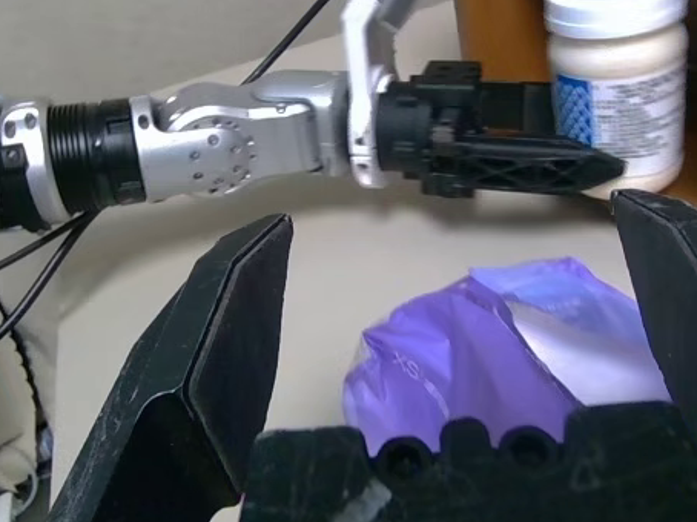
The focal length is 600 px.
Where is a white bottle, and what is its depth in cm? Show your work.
Location: (617, 48)
Edges: (555, 86), (685, 77)
Size in pixels = sqrt((685 - 555)**2 + (86 - 77)**2) = 130 px
Real size ~ 5.2 cm
Depth = focal length * real size / size in pixels = 600 * 5.2 / 130 = 24.0 cm
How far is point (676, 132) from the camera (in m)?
0.255
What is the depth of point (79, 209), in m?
0.275
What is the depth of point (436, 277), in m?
0.260
